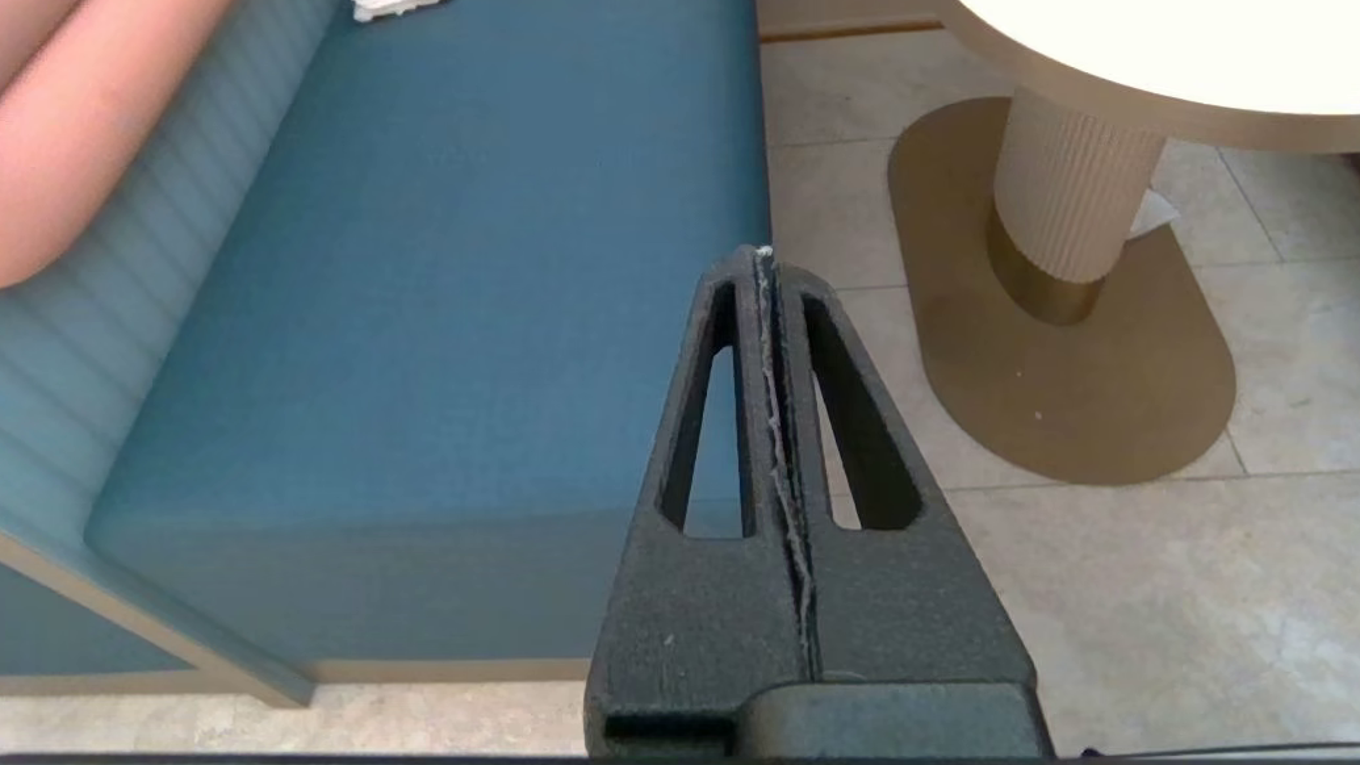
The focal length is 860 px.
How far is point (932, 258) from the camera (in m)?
1.272
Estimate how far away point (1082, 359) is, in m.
1.133
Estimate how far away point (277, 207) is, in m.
0.843
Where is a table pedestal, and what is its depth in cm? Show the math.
Pixel: (1078, 360)
Edges: (1013, 102), (1108, 483)
Span in the image = √((1108 - 1013)² + (483 - 102)²) = 393 px
Real span ≈ 48.6 cm
Distance = focal length · real span / span in the image = 860 · 48.6 / 393 = 106.4 cm
